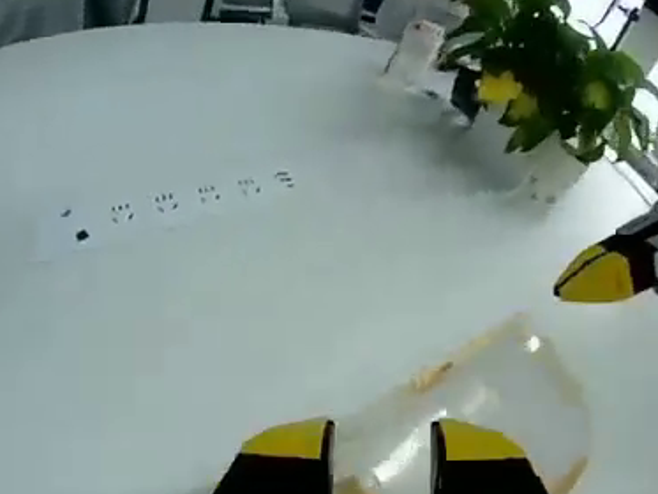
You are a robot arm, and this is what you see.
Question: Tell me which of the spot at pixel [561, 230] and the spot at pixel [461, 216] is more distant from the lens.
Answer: The spot at pixel [561, 230]

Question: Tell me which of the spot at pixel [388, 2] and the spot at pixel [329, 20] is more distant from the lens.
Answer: The spot at pixel [329, 20]

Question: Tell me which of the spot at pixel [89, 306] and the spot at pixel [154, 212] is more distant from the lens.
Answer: The spot at pixel [154, 212]

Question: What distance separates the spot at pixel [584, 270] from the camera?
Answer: 19.0 cm

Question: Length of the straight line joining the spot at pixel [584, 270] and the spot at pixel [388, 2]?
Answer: 134.0 cm

